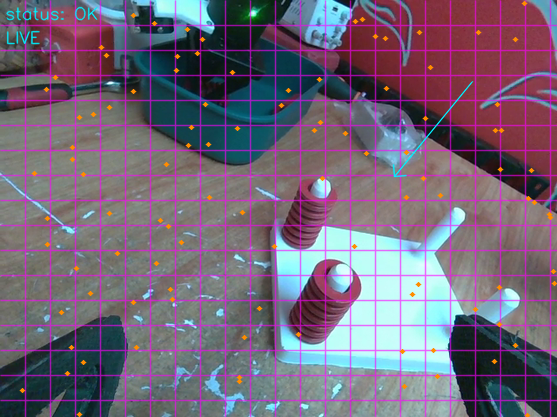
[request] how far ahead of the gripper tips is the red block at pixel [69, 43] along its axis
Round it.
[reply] Approx. 0.31 metres.
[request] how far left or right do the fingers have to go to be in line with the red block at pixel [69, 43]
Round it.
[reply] Estimate: 0.22 metres left.
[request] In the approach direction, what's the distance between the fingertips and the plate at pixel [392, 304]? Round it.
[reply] The plate at pixel [392, 304]: 0.14 metres.
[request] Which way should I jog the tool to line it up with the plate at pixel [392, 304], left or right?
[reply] The answer is right.
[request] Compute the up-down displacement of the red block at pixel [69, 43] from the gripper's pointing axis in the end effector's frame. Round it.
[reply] 0.08 metres up.
